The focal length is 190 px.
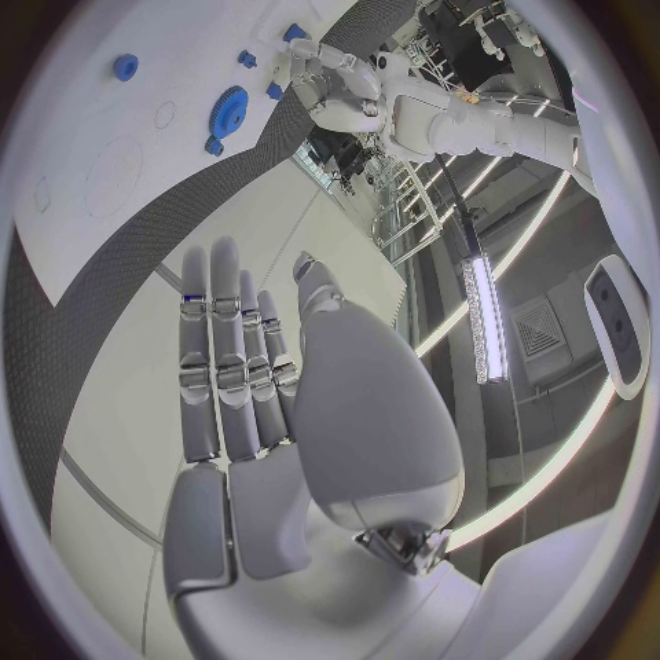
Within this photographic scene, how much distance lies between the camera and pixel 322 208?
126.8 cm

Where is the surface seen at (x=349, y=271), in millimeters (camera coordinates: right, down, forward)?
(200, -363, 1403)

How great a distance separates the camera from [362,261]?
4.705 ft

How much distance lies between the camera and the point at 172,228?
23.0 centimetres

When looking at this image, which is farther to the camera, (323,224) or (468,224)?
(323,224)

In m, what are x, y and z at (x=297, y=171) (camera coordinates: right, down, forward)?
(-0.190, -0.925, 1.159)

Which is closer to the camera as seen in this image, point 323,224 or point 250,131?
point 250,131

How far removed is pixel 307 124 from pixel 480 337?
81.0cm

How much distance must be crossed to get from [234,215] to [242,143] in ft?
3.032

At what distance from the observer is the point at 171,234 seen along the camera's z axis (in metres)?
0.234

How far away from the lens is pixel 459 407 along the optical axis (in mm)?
2039

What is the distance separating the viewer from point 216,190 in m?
0.294

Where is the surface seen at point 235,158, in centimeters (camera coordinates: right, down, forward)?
(-16.5, -25.7, 27.0)

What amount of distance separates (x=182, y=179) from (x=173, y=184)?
0.015 meters

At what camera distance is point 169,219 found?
0.676 feet

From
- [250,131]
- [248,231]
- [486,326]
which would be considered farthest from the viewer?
[248,231]

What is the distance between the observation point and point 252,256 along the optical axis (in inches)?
43.62

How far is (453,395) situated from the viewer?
2.151 metres

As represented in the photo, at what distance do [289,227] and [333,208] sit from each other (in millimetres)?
362

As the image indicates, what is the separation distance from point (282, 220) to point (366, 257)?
69.2 cm

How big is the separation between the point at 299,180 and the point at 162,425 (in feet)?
5.120

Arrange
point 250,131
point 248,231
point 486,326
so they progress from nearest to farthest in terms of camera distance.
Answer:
point 250,131, point 486,326, point 248,231
